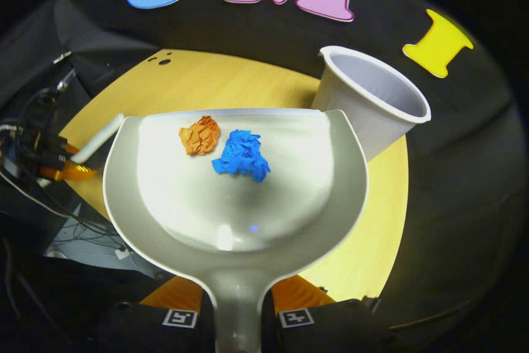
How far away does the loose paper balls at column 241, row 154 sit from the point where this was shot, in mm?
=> 157 millimetres
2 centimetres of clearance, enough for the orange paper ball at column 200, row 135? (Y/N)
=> N
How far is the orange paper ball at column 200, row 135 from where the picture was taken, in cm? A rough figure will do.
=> 16 centimetres
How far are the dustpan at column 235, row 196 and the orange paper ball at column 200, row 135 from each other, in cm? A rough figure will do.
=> 7 centimetres
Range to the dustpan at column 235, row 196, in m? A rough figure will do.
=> 0.15 metres
